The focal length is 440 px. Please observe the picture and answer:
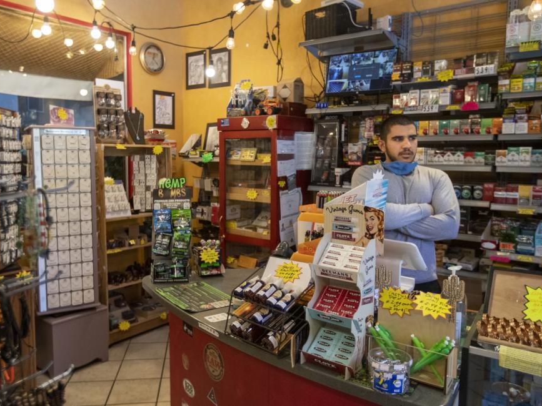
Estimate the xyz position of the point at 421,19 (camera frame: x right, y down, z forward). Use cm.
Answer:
(137, -168, 397)

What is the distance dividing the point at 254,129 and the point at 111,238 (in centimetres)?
199

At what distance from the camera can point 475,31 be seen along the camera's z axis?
3710 millimetres

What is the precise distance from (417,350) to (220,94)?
4711mm

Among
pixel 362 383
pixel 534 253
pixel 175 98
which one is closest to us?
pixel 362 383

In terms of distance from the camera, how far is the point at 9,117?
3441 mm

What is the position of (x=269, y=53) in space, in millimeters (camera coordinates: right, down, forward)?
(-21, -1752, 5119)

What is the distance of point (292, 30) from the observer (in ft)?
16.0

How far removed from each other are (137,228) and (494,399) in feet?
13.0

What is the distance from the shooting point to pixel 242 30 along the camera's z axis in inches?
210

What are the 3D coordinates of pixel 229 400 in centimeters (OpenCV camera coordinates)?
(-19, 92, 204)

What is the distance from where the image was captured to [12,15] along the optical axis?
4347mm

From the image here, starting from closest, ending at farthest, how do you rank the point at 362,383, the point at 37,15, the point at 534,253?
the point at 362,383 < the point at 534,253 < the point at 37,15

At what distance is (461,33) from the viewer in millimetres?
3782

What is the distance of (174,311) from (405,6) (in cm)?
347

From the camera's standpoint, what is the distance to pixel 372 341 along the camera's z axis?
153 cm

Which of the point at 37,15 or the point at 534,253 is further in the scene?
the point at 37,15

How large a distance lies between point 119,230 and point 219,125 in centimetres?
159

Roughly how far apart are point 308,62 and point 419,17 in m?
1.24

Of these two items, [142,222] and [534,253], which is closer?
[534,253]

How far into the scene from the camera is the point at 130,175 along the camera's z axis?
4.90 meters

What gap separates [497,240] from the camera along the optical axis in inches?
127

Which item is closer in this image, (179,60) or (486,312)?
(486,312)
